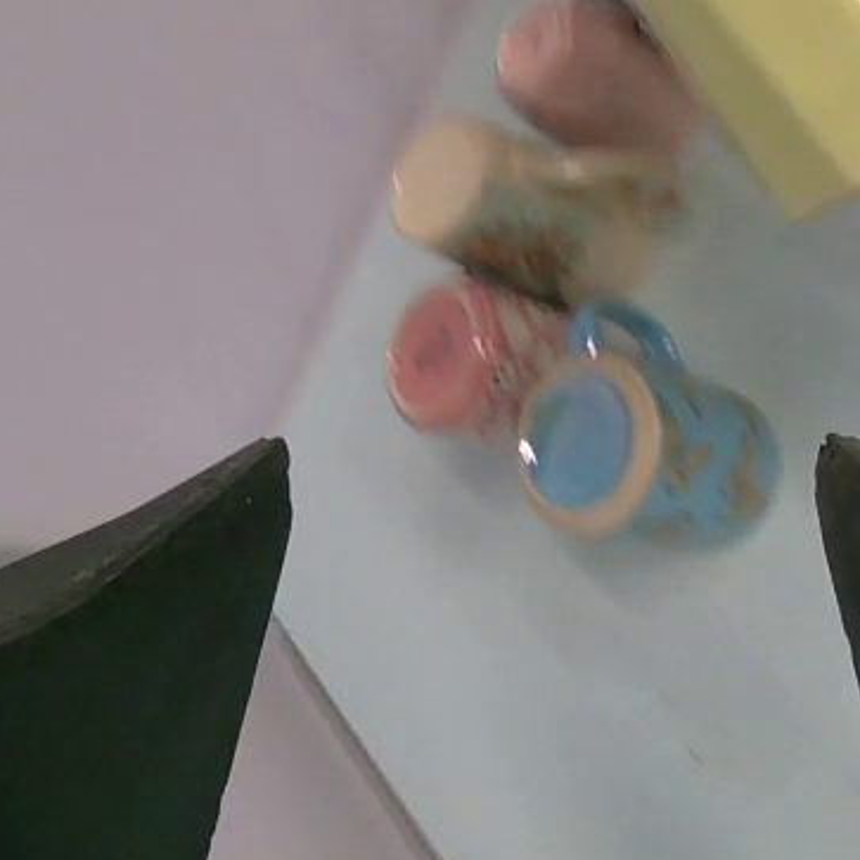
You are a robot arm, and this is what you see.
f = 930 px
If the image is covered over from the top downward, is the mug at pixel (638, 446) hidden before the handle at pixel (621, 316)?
no
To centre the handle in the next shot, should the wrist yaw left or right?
right
